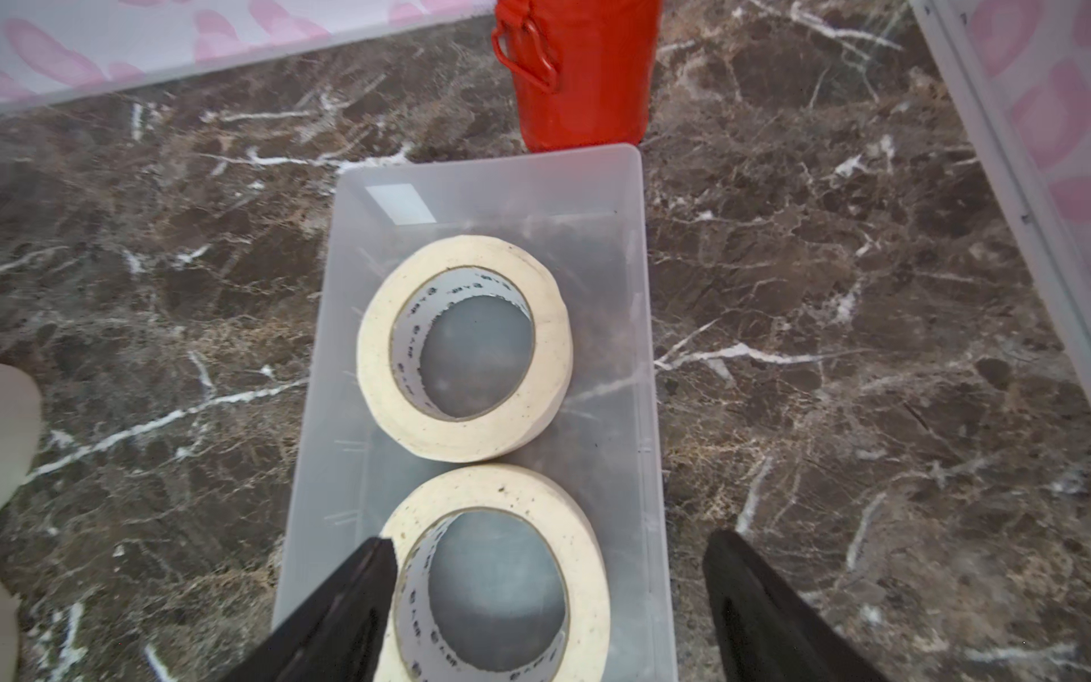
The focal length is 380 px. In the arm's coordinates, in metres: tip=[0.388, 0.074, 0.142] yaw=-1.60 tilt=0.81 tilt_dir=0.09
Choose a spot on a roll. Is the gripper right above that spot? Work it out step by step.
Roll: pixel (467, 266)
Going straight down, the gripper lands at: (565, 526)
Gap right in the image ~ -0.054 m
Gap up in the image ~ 0.125 m
Image right, in the arm's axes = (cos(yaw), sin(yaw)) = (cos(-1.60), sin(-1.60)) = (-0.029, -1.000)
Image up, in the arm's axes = (-sin(yaw), cos(yaw)) = (1.000, -0.029)
Move = gap right * image right + gap up * image up = -0.054 * (-0.029, -1.000) + 0.125 * (1.000, -0.029) = (0.127, 0.050) m
Goal = tip + move = (0.388, 0.074) + (0.127, 0.050) = (0.515, 0.124) m
Distance to move = sqrt(0.127**2 + 0.050**2) = 0.136 m
Lined up (within 0.02 m)? 0.136 >= 0.02, so no
